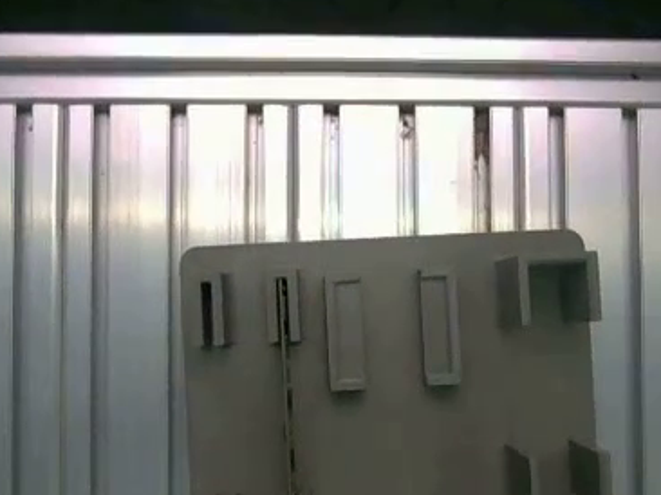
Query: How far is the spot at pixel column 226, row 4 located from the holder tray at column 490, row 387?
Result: 100.7 cm.
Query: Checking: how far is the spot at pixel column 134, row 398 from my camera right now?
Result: 36.3 cm.
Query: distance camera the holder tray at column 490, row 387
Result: 35.8 cm.
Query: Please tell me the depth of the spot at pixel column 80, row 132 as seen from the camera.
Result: 37.6 cm.
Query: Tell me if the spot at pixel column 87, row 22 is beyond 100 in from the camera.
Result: No.
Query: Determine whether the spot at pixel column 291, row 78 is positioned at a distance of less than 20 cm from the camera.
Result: No.
